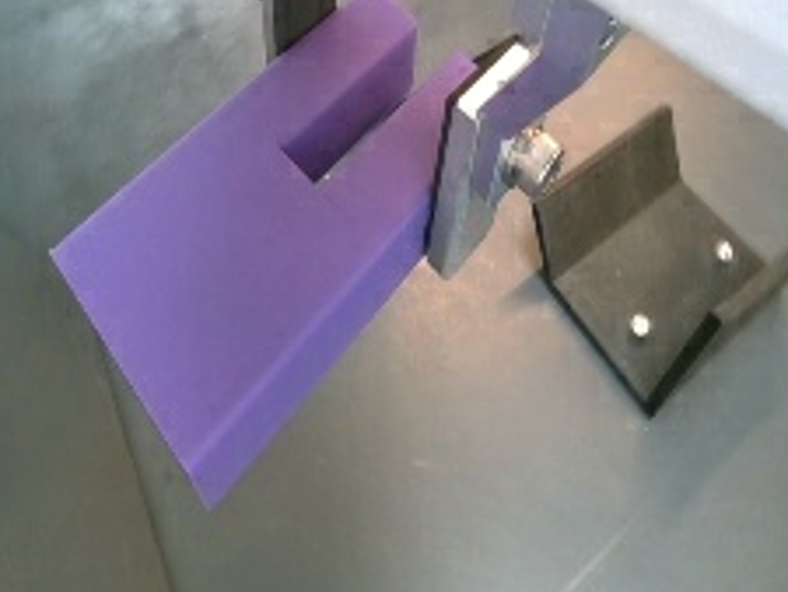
(1) How much does the lavender-purple elongated block measure along its longest side? Measure in centimeters. Digits only.
Solution: 10.7
(2) Please tell me the depth of the lavender-purple elongated block as seen from the camera. Measure in centimeters. Digits only.
Solution: 12.4
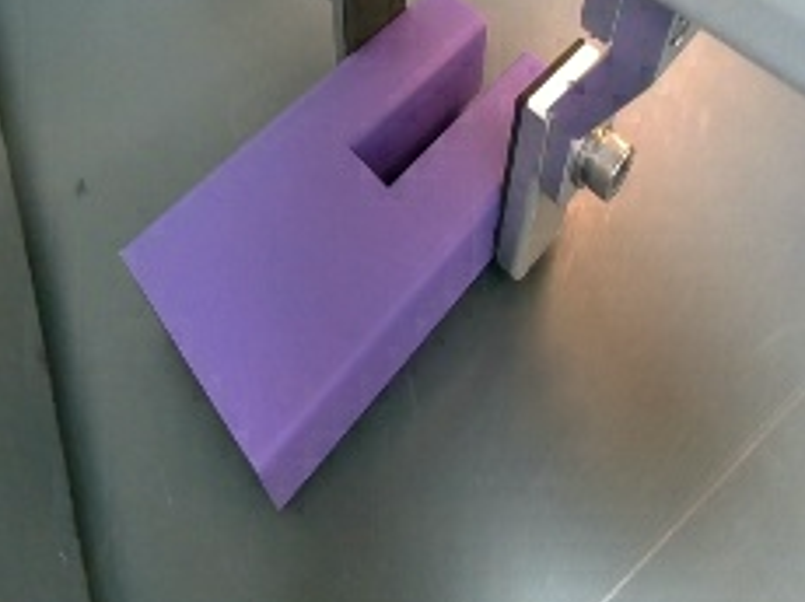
(3) Please tell me the depth of the lavender-purple elongated block as seen from the camera. Measure in centimeters. Digits only.
Solution: 11.8
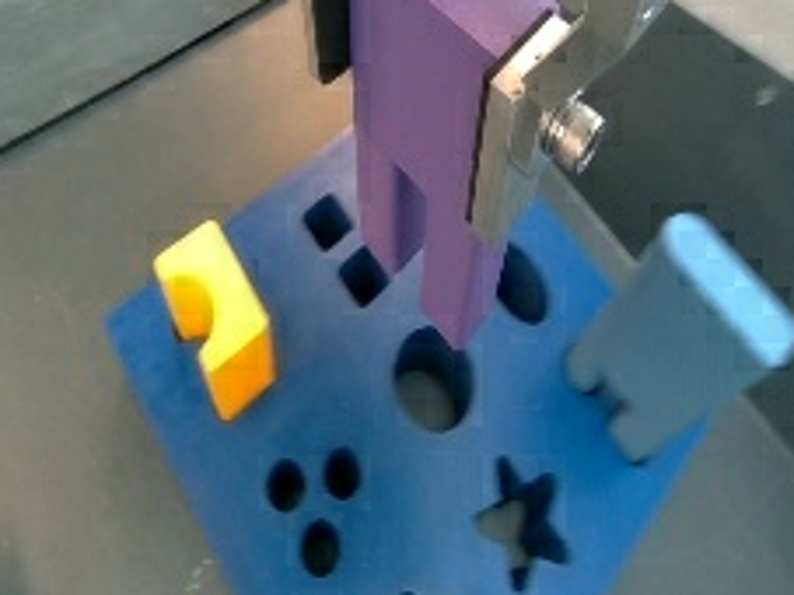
(4) Please tell me the depth of the light-blue block near 694,327 as seen from the camera. Measure in centimeters. Digits only.
Solution: 21.2
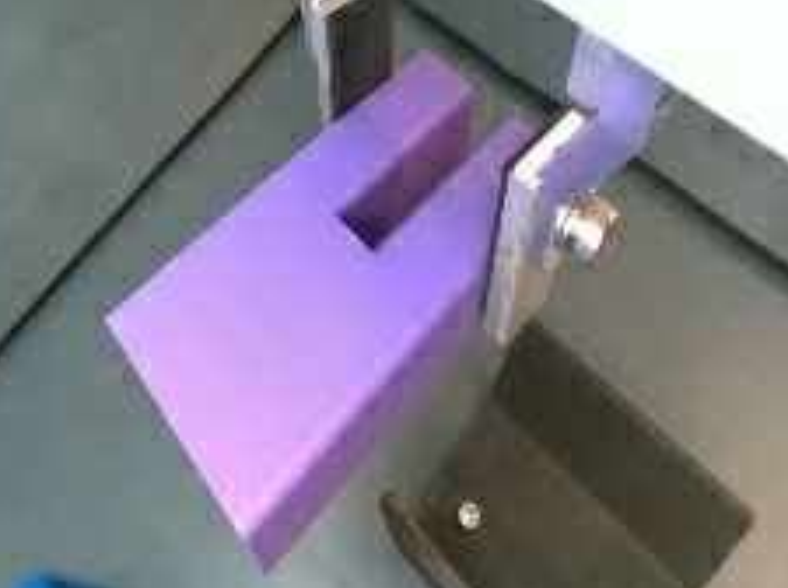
(5) Please tell me the depth of the lavender-purple elongated block near 281,344 as seen from the camera. Measure in centimeters. Digits only.
Solution: 12.0
